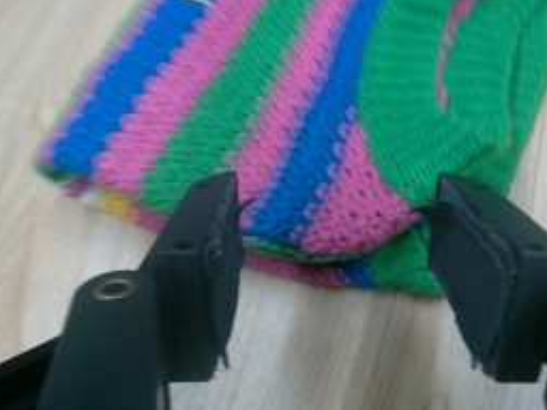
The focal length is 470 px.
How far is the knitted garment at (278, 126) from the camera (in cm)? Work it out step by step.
Actual span ~ 14.4 cm
Edges: (56, 126), (530, 126)
Span in the image = 530 - 56 = 474 px
Distance from the camera = focal length * actual span / span in the image = 470 * 14.4 / 474 = 14.3 cm
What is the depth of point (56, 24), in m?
0.197
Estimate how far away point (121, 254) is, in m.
0.145
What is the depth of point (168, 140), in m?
0.139
